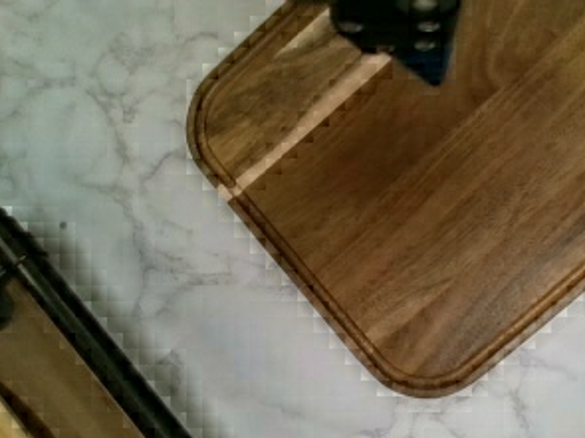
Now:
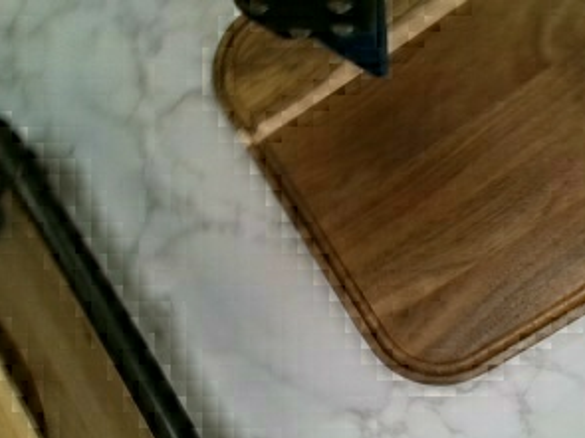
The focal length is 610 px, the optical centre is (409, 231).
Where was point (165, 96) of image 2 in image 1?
[144, 163]
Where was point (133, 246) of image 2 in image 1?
[134, 309]
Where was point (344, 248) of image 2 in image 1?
[331, 284]
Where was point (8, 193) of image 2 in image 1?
[11, 277]
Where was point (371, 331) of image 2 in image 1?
[368, 357]
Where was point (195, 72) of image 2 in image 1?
[170, 135]
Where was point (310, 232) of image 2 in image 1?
[298, 273]
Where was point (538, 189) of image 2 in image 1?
[502, 204]
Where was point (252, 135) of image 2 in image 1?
[231, 189]
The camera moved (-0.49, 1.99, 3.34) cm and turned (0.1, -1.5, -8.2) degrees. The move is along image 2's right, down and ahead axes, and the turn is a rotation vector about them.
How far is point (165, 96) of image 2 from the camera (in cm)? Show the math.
Same point in image 1: (144, 163)
Lens distortion: small
Without the rotation = (144, 163) rotated by (-0.1, 1.5, 8.2) degrees = (175, 129)
Disparity in y = 129 − 96 = 33 px
Pixels from centre = 129 − 231 = -102 px
Depth = (focal length × move down − pixels from centre × move ahead) ÷ disparity = (610 × 1.99 − (-102) × 3.34) ÷ 33 = (1213.9 − (-340.68)) ÷ 33 = 1554.58 ÷ 33 = 47.1 cm
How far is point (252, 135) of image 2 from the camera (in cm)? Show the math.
Same point in image 1: (231, 189)
Lens distortion: small
Without the rotation = (231, 189) rotated by (-0.1, 1.5, 8.2) degrees = (256, 167)
Disparity in y = 167 − 135 = 32 px
Pixels from centre = 167 − 231 = -64 px
Depth = (focal length × move down − pixels from centre × move ahead) ÷ disparity = (610 × 1.99 − (-64) × 3.34) ÷ 32 = (1213.9 − (-213.76)) ÷ 32 = 1427.66 ÷ 32 = 44.6 cm
